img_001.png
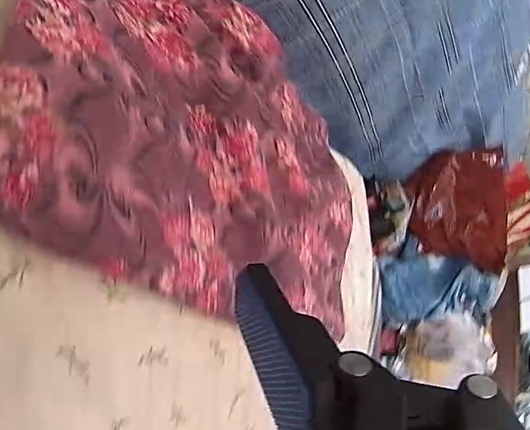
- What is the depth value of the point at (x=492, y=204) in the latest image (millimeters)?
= 859
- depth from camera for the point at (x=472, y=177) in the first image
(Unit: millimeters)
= 856
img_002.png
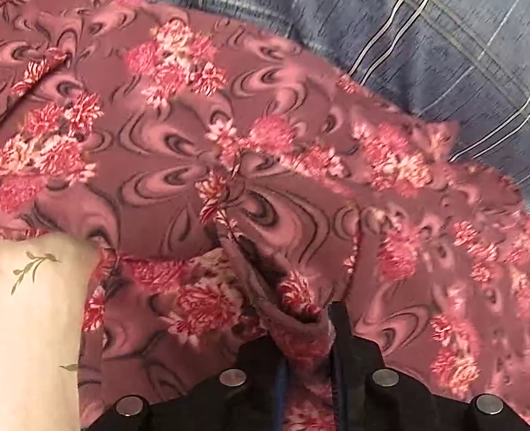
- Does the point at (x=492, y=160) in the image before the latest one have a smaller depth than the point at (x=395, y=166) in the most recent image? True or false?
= false
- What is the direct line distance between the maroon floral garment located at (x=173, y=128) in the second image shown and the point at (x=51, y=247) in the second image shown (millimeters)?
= 79
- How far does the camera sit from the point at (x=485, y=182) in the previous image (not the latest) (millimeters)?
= 853
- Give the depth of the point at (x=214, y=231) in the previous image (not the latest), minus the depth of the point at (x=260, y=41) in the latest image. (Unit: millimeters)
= 98
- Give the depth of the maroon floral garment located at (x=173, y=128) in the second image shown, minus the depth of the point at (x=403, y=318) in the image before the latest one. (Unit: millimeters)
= -711
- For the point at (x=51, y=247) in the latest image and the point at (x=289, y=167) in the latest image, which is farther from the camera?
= point at (x=289, y=167) in the latest image
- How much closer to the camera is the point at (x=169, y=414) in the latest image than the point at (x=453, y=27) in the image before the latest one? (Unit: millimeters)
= 479
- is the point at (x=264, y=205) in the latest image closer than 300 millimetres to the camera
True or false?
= true
